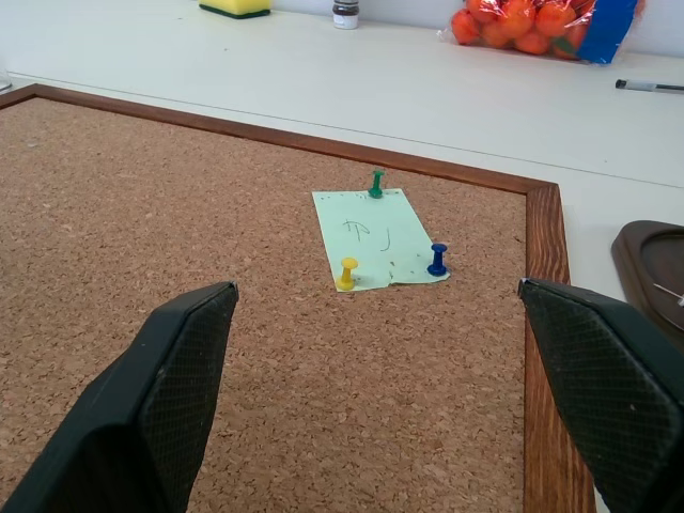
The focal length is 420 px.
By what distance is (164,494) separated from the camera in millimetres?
63

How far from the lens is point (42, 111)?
30.2cm

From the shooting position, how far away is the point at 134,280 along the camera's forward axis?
17.1 cm

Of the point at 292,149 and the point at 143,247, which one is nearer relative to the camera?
the point at 143,247

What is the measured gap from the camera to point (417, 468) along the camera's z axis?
0.119 metres

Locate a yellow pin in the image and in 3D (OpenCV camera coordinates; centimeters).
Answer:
(347,273), at (0.5, 0.7, 17.0)

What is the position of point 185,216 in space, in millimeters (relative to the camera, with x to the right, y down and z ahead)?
(-74, -20, 207)

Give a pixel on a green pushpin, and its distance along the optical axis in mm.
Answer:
(376, 183), 228 mm

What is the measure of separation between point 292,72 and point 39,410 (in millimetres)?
384

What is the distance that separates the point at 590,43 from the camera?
0.502 meters

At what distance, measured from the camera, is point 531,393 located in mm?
138

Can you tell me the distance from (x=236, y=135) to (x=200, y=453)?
23.7 centimetres

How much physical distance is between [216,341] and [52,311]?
0.107m

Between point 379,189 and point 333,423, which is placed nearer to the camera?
point 333,423

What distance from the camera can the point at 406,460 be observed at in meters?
0.121

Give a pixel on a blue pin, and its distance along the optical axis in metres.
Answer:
[437,260], 0.180 metres

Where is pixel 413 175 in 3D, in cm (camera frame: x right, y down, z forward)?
(4.6, -4.8, 25.1)

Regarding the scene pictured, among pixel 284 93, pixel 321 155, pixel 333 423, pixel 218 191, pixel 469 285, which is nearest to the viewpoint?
pixel 333 423

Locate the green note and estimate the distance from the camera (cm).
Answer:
(376, 239), 20.1 cm

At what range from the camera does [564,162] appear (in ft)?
0.990

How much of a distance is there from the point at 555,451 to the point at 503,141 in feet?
0.849
